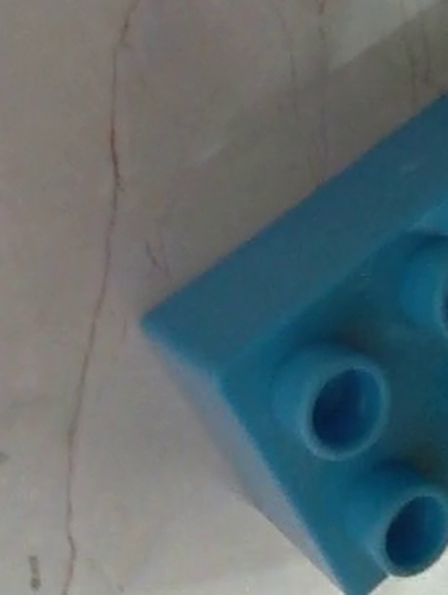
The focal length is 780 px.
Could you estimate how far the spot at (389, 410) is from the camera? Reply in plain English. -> I'd say 7.5 cm.
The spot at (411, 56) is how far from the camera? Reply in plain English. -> Depth: 9.1 cm.
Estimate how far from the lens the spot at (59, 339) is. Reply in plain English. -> 8.0 cm or so.
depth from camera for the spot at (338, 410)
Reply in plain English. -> Depth: 7.2 cm.
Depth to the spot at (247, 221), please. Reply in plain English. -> The depth is 8.6 cm.
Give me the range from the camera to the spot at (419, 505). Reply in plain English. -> 7.7 cm.
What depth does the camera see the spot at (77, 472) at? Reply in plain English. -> The camera is 8.4 cm from the spot at (77, 472).
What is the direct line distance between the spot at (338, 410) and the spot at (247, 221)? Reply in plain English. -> roughly 2.5 cm
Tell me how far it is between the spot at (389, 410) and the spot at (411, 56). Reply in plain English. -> It comes to 4.3 cm.
